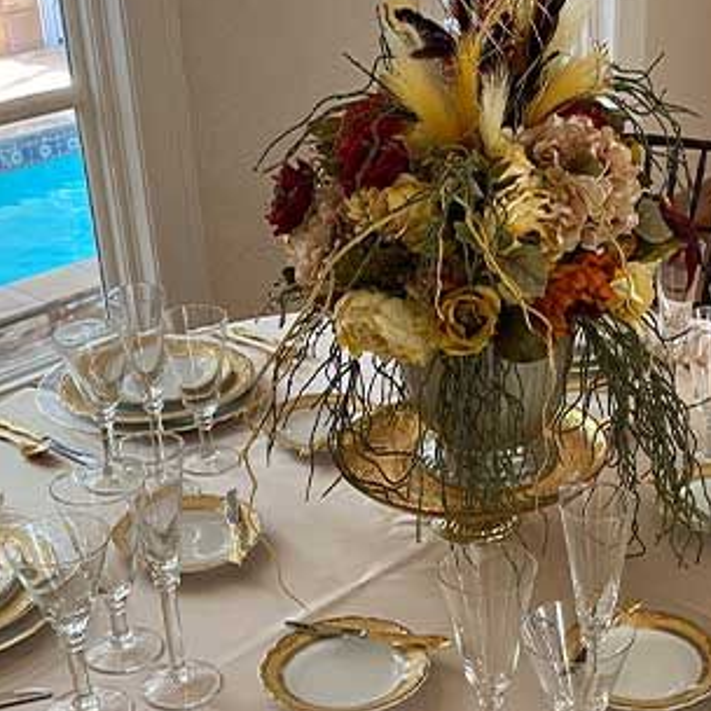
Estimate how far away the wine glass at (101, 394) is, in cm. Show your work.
Edges: (82, 317), (120, 490)
Physical size ≈ 20.6 cm
Apparent size = √((120 − 82)² + (490 − 317)²) = 177 px
Focal length ≈ 1410 px
Depth = focal length × physical size / apparent size = 1410 × 20.6 / 177 = 164.1 cm
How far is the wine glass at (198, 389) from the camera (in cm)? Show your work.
Edges: (196, 303), (209, 475)
Physical size ≈ 21.2 cm
Apparent size = √((209 − 196)² + (475 − 303)²) = 172 px
Depth = focal length × physical size / apparent size = 1410 × 21.2 / 172 = 173.8 cm
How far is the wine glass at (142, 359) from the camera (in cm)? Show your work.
Edges: (142, 281), (156, 441)
Physical size ≈ 18.6 cm
Apparent size = √((156 − 142)² + (441 − 281)²) = 161 px
Depth = focal length × physical size / apparent size = 1410 × 18.6 / 161 = 162.9 cm
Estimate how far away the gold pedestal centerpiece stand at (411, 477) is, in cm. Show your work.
Edges: (331, 453), (605, 462)
Physical size ≈ 28.6 cm
Apparent size = √((605 − 331)² + (462 − 453)²) = 274 px
Depth = focal length × physical size / apparent size = 1410 × 28.6 / 274 = 147.2 cm
